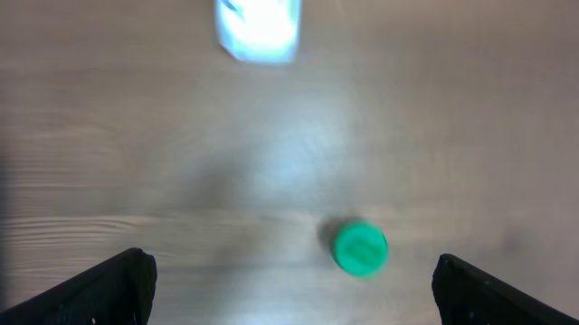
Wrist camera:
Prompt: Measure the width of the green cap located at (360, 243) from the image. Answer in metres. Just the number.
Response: 0.068

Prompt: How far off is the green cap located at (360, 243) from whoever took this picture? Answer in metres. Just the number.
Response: 0.356

